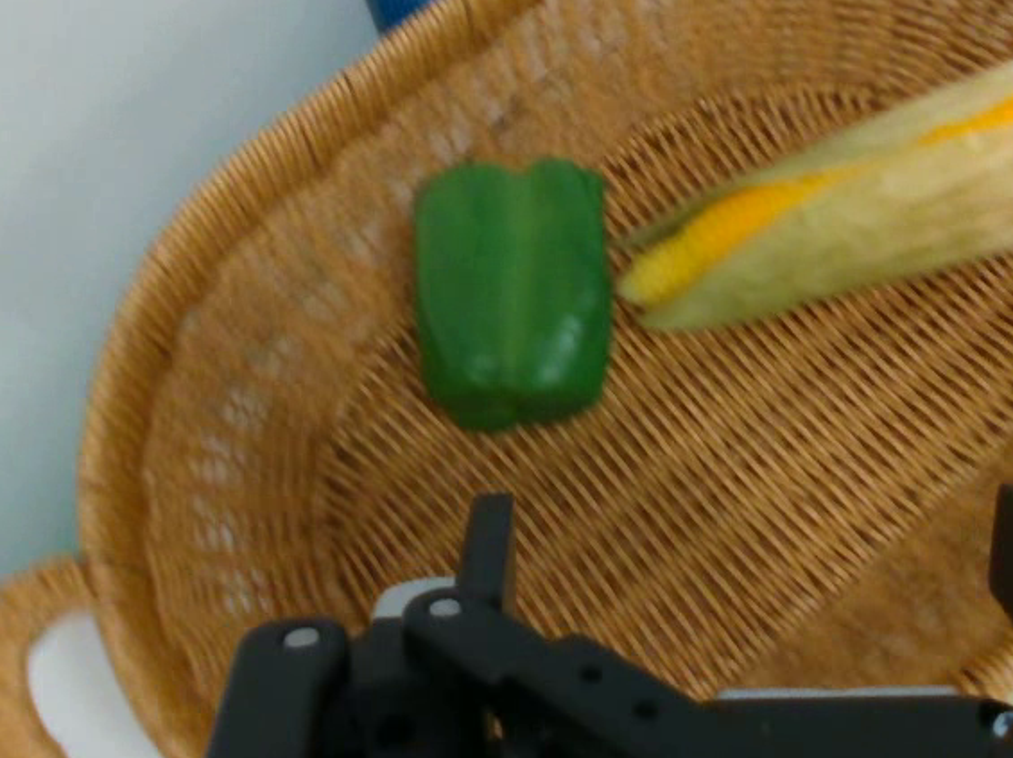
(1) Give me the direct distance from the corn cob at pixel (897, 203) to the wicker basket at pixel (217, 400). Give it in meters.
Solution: 0.216 m
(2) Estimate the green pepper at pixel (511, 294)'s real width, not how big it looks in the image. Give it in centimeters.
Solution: 5.8 cm
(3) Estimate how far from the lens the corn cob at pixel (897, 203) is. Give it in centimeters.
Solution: 31.4 cm
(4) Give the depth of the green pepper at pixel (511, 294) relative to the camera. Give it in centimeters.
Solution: 31.4 cm
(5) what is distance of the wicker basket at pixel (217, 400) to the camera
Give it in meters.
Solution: 0.345 m
